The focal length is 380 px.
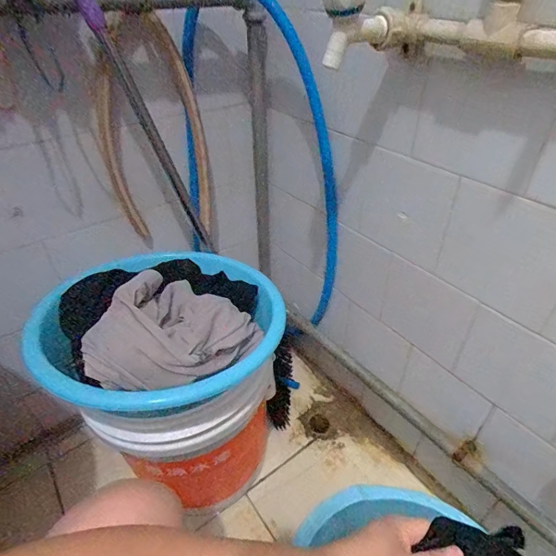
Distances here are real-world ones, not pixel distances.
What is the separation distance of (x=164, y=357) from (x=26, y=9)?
43.4cm

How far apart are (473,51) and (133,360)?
47.3 cm

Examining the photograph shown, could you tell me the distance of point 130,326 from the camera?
0.427 m

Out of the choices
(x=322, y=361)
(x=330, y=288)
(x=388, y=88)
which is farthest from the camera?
(x=322, y=361)

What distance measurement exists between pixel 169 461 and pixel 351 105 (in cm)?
58.4

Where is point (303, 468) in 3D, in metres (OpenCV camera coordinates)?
(0.054, 0.403, 0.794)

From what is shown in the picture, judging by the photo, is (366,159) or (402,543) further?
(366,159)

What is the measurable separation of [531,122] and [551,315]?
0.701ft

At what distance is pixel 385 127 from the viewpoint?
1.707 ft

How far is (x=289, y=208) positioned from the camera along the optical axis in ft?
2.663

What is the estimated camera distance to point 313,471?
0.789 metres

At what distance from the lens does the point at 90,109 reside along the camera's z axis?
58.7 cm

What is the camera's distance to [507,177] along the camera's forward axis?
41.3 centimetres

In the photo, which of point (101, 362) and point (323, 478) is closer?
point (101, 362)

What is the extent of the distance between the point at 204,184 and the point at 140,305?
33.9 centimetres

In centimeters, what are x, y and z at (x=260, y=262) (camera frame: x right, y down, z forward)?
(-4.1, -3.7, 88.7)

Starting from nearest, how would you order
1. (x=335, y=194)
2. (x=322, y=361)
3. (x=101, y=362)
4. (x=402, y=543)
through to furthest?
(x=402, y=543) < (x=101, y=362) < (x=335, y=194) < (x=322, y=361)

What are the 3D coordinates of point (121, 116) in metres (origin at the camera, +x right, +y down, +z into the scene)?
(-0.242, -0.250, 0.597)

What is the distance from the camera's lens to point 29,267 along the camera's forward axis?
69.2 cm

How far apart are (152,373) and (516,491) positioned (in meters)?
0.554

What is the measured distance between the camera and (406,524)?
0.331m

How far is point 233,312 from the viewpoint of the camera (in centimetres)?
51.5
